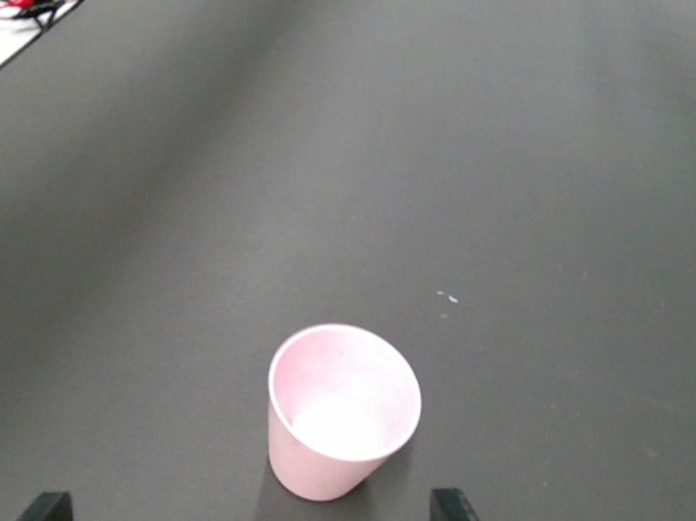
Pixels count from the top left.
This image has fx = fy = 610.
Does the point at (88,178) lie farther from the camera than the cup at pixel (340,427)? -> yes
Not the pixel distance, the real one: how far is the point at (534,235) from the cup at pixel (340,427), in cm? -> I'd say 27.3 cm.
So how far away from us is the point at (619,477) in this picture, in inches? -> I'd estimate 15.6 in.
